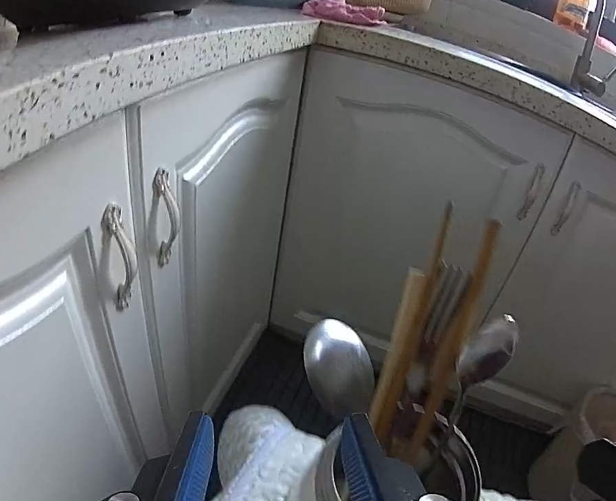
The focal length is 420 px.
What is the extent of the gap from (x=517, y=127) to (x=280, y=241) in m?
0.52

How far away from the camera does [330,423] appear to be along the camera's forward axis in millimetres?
879

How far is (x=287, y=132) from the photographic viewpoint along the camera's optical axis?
0.70 meters

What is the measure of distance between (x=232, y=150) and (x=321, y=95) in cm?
25.9

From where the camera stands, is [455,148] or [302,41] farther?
[455,148]

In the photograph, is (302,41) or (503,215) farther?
(503,215)

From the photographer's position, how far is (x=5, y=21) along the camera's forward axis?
19.37 inches

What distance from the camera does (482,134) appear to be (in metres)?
0.64

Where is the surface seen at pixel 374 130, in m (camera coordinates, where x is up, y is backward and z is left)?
(0.208, -0.701, -0.114)

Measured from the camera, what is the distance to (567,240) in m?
0.67

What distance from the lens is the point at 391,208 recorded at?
0.77 m

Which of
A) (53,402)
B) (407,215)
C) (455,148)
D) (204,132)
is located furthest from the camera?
(407,215)

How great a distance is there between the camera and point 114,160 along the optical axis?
0.973ft

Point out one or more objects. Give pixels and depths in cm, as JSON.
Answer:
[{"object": "chopsticks", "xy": [407, 353], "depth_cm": 19.9}, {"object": "large spoon", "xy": [339, 367], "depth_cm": 19.7}, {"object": "speckled counter", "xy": [5, 95], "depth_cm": 16.1}, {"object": "sink tap", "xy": [586, 71], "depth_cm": 84.0}]

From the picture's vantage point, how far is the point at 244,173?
0.58 meters

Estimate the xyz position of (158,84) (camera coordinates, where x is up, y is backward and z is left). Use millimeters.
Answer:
(129, -287, 108)

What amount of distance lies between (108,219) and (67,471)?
0.25 m

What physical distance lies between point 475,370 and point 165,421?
50.4 centimetres
